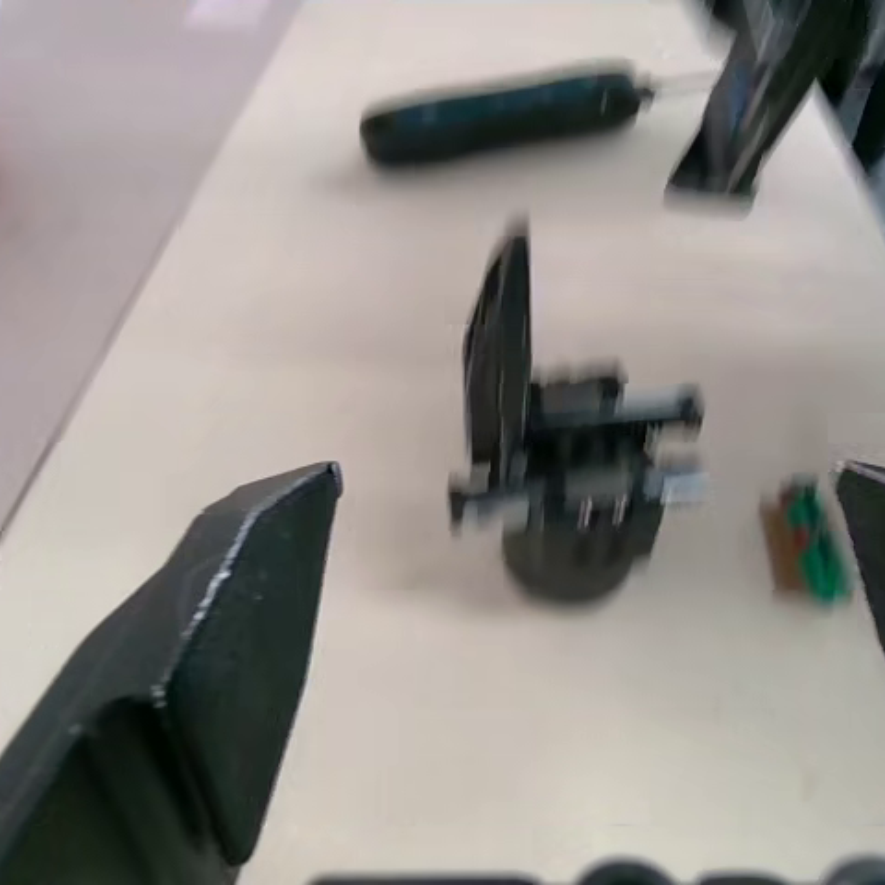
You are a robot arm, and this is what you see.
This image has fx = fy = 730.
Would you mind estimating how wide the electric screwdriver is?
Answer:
The real width of the electric screwdriver is roughly 3.6 centimetres.
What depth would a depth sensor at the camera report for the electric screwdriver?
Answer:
The depth of the electric screwdriver is 41.2 centimetres.
